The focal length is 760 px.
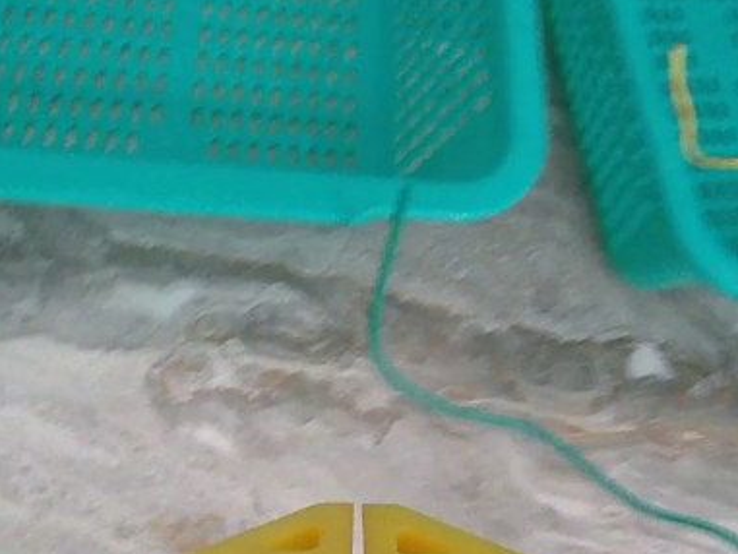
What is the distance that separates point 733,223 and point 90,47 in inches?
12.87

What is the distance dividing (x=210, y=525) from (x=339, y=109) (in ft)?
0.640

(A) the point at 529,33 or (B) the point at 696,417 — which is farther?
(B) the point at 696,417

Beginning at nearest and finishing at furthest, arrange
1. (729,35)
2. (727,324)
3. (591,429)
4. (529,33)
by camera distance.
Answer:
(529,33) → (591,429) → (727,324) → (729,35)

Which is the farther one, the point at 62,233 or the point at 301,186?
the point at 62,233

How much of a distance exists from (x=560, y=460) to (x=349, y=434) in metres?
0.094

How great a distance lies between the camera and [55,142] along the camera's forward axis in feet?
1.082

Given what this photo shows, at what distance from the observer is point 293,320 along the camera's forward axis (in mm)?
331

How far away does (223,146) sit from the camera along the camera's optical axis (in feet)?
1.131

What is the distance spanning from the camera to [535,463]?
33.2 cm

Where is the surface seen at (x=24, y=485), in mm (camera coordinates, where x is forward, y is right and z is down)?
(289, -133, 80)

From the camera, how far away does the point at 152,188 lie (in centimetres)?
22.6

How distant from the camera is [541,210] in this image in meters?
0.372

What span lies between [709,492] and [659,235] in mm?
121

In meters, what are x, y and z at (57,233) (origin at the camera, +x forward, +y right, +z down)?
(0.322, -0.134, -0.019)

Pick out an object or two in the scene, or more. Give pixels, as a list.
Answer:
- green cable (378,324)

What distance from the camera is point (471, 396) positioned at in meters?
0.336

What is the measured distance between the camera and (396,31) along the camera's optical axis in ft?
1.207
